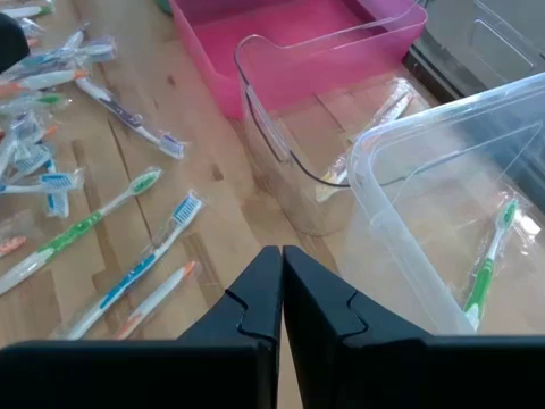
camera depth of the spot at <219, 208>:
14 inches
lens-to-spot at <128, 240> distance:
13 inches
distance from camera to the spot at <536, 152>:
14 inches
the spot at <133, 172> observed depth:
14 inches
